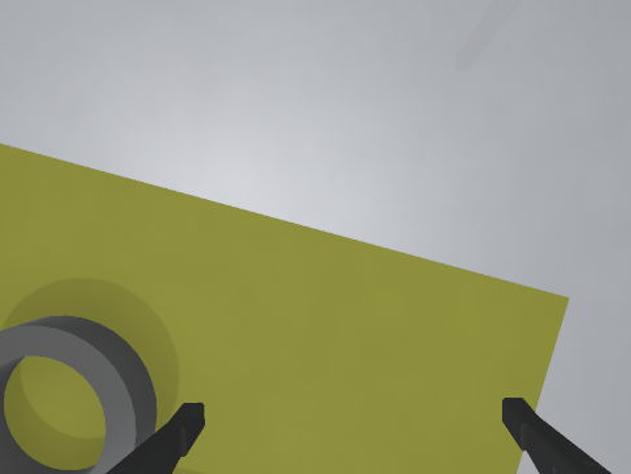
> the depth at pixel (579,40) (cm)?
24.2 centimetres.
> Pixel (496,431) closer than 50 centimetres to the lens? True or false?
True.
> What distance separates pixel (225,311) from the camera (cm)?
27.6 centimetres.
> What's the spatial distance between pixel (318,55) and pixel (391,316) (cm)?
14.9 centimetres.
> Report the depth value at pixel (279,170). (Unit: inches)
10.5 inches.
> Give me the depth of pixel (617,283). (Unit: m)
0.246 metres.
